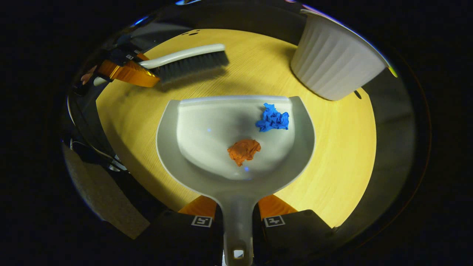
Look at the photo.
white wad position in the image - no white wad visible
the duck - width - duck not found
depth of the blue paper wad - 0.171 metres
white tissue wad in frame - no
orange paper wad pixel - (244, 150)
